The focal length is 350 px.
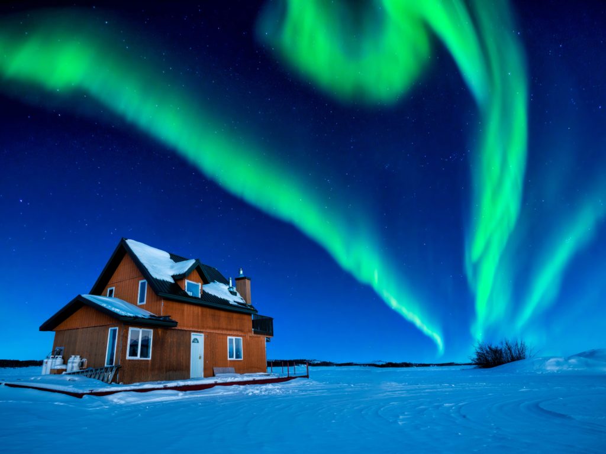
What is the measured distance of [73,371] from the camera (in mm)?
16703

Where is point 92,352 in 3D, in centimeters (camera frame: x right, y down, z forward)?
(-1045, 622, 1753)

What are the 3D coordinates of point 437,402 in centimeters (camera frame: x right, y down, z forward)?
(394, 517, 1037)

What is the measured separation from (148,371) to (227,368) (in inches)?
234

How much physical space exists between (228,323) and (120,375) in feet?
27.1

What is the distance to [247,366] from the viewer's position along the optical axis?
2453 cm

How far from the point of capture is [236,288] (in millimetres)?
29250

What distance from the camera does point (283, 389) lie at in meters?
17.2

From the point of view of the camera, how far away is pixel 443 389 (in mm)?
14734

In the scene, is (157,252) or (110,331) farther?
(157,252)

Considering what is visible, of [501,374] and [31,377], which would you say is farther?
[501,374]

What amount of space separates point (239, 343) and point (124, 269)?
895cm

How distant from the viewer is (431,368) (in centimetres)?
5812

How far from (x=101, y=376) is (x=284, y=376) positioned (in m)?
11.7

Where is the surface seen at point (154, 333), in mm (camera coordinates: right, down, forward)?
(-7813, 5608, 18531)

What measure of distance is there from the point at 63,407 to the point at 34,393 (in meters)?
3.41

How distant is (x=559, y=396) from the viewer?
11.1 metres

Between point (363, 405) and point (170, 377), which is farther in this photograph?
point (170, 377)

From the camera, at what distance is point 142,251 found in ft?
73.1

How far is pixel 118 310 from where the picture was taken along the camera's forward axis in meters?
17.0

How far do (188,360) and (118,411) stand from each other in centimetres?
1090

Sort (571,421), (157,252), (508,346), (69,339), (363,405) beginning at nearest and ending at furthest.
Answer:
(571,421) → (363,405) → (69,339) → (157,252) → (508,346)

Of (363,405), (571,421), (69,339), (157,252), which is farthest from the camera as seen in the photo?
(157,252)
